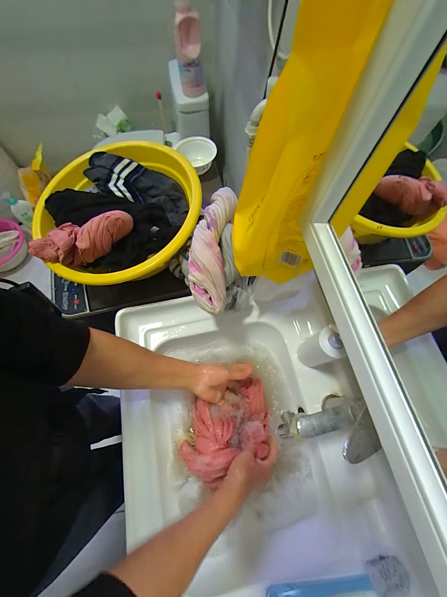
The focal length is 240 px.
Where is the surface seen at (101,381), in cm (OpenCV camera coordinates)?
(-19.2, 13.0, 37.7)

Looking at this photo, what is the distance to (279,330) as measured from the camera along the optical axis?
1.844ft

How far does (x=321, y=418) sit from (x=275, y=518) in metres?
0.26

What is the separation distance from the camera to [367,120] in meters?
0.18

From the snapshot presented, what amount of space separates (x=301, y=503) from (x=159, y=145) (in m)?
0.81

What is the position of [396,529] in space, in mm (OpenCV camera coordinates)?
(310, 415, 431)

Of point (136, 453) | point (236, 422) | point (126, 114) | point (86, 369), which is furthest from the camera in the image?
point (126, 114)

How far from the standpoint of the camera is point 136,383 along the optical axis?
40.8 centimetres

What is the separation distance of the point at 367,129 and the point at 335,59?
0.06 meters

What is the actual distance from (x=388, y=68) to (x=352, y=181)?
76mm

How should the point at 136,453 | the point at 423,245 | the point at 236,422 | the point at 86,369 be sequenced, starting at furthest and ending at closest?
the point at 423,245 > the point at 236,422 > the point at 136,453 > the point at 86,369

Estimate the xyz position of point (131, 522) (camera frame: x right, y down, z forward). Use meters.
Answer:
(-0.156, 0.377, 0.404)

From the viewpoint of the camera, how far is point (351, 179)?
218 millimetres

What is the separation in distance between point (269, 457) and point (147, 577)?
26.5 cm

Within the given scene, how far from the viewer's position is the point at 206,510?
0.36 meters

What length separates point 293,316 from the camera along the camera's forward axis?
1.924ft

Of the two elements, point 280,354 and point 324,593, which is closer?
point 324,593

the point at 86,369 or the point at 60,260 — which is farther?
the point at 60,260

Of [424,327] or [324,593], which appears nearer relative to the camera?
[324,593]

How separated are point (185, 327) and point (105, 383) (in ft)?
0.71

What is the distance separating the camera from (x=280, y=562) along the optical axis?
0.41m

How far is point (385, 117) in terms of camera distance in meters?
0.17

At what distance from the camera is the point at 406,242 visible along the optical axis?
0.62 meters
